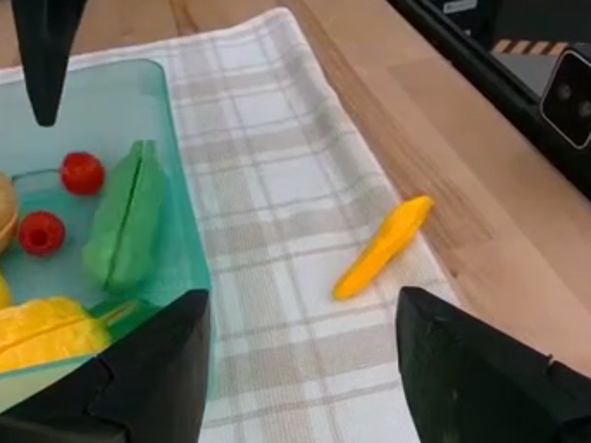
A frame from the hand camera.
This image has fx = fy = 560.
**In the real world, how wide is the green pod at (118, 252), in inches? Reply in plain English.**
The breadth of the green pod at (118, 252) is about 1.2in.

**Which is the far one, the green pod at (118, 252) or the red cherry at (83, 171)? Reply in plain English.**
Between the green pod at (118, 252) and the red cherry at (83, 171), the one lying at greater depth is the red cherry.

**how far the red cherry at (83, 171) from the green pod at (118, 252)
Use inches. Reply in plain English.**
The direct distance between the red cherry at (83, 171) and the green pod at (118, 252) works out to 3.2in.

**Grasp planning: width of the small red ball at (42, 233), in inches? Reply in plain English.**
The span of the small red ball at (42, 233) from edge to edge is 0.9in.

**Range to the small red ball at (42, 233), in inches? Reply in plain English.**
In camera coordinates, the small red ball at (42, 233) has a depth of 11.3in.

